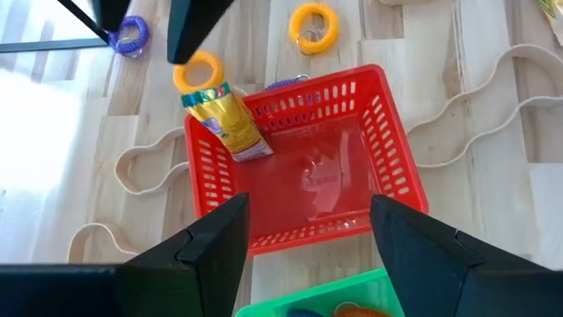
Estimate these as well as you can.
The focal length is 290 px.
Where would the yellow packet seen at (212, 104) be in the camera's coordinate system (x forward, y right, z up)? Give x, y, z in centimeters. (19.1, -4.8, 3.8)
